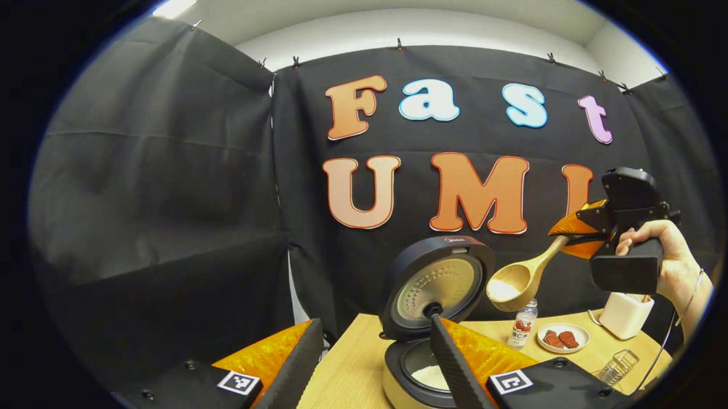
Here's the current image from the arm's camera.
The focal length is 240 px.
Question: Give the depth of the spot at (399, 120) relative to the camera.
(A) 41.4 centimeters
(B) 81.0 centimeters
Answer: (B)

Question: The spot at (403, 170) and the spot at (177, 235): distance?
(A) 75.4 centimeters
(B) 297.8 centimeters
(C) 149.8 centimeters
(D) 592.1 centimeters
Answer: (A)

Question: Going by depth from the camera, is the spot at (173, 250) the nearer one relative to the spot at (493, 330)?
(A) No
(B) Yes
Answer: (B)

Question: In this picture, how far from the camera is the spot at (177, 235)?
(A) 7.9 centimeters
(B) 14.4 centimeters
(C) 47.3 centimeters
(D) 26.1 centimeters
Answer: (C)

Question: distance camera the spot at (403, 170)
(A) 116.3 centimeters
(B) 168.8 centimeters
(C) 80.2 centimeters
Answer: (C)

Question: Guess how far the spot at (218, 350) is from the lens.
(A) 108.7 centimeters
(B) 49.8 centimeters
(C) 237.3 centimeters
(D) 517.9 centimeters
Answer: (B)

Question: The spot at (407, 235) — depth?
(A) 113.5 centimeters
(B) 159.2 centimeters
(C) 57.7 centimeters
(D) 80.9 centimeters
Answer: (D)

